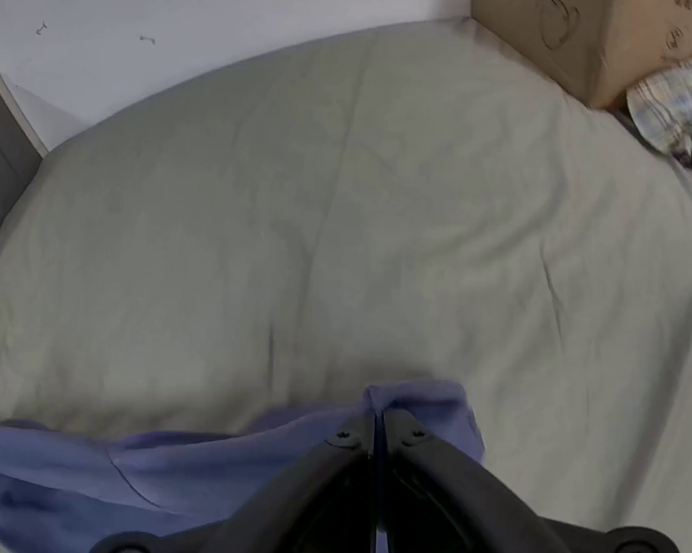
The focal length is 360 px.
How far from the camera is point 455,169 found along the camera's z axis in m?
0.394

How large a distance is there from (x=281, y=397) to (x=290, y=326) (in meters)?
0.065

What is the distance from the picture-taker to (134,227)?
474 mm

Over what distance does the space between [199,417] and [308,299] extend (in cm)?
14.6

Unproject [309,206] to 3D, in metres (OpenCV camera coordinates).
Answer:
(-0.043, -0.081, 0.406)

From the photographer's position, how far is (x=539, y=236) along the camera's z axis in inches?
12.30

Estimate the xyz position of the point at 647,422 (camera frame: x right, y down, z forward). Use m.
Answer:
(0.225, 0.117, 0.190)

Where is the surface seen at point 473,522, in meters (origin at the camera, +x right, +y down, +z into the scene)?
(0.022, 0.046, 0.053)

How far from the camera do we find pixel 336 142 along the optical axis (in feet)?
1.562

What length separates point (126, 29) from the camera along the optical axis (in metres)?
0.733

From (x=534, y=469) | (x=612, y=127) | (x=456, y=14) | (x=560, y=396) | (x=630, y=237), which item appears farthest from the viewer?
(x=456, y=14)

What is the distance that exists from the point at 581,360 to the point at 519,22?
0.695m

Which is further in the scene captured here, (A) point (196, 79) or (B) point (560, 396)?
(A) point (196, 79)

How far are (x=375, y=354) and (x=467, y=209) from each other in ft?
0.598

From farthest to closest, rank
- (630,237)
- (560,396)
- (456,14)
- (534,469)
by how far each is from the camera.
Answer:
(456,14)
(630,237)
(560,396)
(534,469)

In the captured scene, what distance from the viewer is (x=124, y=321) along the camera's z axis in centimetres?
36.9

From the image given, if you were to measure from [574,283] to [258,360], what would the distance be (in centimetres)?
29.2

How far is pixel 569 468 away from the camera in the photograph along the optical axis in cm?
19.5

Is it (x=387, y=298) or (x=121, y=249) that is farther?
(x=121, y=249)

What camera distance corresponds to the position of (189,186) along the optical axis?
0.498m

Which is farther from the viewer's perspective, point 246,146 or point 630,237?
point 246,146

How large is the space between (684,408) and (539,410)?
0.431 ft

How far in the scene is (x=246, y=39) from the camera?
0.828m
